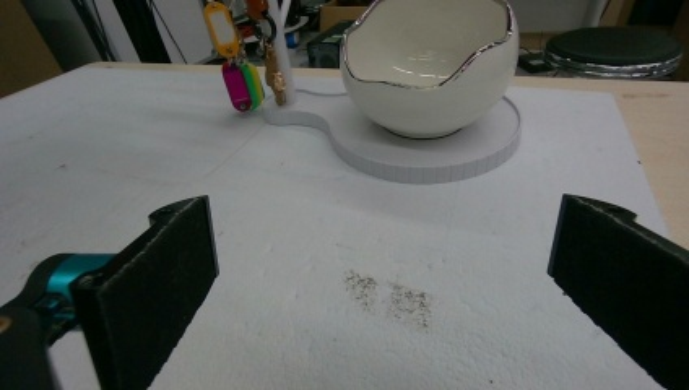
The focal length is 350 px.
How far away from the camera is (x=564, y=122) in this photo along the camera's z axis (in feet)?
1.025

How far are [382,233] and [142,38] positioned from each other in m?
1.436

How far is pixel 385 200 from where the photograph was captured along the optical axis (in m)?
0.255

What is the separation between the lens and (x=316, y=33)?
3000mm

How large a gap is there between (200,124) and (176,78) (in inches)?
7.29

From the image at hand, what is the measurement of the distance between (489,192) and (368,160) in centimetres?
9.2

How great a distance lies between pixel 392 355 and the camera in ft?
0.553

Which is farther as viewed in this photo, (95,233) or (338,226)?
(95,233)

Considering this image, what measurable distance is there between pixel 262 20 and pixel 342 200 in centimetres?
18.5

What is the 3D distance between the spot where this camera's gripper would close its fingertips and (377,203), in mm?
142

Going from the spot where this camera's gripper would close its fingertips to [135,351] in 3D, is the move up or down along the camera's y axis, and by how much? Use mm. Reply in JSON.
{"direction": "down", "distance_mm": 21}

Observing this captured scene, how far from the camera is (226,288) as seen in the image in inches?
8.23

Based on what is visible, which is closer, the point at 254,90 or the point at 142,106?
the point at 254,90

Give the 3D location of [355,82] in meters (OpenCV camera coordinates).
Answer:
(0.008, -0.082, 0.259)

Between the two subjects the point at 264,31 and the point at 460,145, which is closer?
the point at 460,145

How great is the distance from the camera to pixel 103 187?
30.8 cm

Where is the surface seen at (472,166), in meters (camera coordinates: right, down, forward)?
(0.095, -0.021, 0.262)

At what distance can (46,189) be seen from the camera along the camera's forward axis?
31.6 centimetres

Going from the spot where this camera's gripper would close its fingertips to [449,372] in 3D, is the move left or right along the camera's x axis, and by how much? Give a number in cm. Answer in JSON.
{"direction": "right", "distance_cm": 3.9}

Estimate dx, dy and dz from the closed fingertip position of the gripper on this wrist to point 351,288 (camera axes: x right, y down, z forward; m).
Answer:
(-0.005, 0.047, 0.088)

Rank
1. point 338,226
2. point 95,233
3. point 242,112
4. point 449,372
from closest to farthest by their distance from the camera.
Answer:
point 449,372
point 338,226
point 95,233
point 242,112

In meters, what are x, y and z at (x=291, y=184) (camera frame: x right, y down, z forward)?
(-0.042, -0.008, 0.283)

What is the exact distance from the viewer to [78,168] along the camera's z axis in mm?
340

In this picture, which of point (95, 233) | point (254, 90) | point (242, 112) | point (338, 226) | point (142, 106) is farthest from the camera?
point (142, 106)

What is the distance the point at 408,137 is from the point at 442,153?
3.2 centimetres

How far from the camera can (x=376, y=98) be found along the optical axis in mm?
254

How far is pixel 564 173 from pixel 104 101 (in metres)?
0.543
